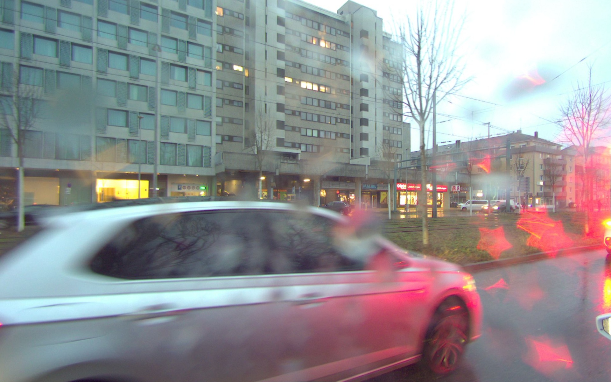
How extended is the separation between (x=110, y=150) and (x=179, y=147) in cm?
648

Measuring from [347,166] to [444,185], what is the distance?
79.0ft

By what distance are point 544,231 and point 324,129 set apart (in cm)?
4862

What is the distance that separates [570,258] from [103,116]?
121 feet

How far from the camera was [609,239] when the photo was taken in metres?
8.25

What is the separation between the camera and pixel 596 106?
1298cm

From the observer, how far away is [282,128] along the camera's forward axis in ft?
169

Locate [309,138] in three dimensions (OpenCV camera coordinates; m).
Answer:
(0.26, -9.60, 57.05)

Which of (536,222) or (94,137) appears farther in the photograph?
(94,137)

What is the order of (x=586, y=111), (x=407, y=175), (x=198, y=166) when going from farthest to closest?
(x=407, y=175), (x=198, y=166), (x=586, y=111)

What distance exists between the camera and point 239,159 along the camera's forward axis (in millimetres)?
35130

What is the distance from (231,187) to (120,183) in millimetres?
22569

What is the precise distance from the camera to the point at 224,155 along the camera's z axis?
3431 centimetres

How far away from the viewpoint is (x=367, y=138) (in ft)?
200

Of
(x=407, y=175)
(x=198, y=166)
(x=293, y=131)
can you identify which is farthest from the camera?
(x=293, y=131)

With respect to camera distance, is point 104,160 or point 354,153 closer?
point 104,160

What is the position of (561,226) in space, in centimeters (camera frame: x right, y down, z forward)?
(1256, 156, 1551)

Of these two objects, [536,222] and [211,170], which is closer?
[536,222]

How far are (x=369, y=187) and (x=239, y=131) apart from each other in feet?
80.7

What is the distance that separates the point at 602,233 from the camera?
330 inches

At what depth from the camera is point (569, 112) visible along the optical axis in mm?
13533

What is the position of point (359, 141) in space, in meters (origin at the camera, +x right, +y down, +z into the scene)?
(9.94, -9.60, 60.59)

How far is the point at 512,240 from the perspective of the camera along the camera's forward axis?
9513 mm
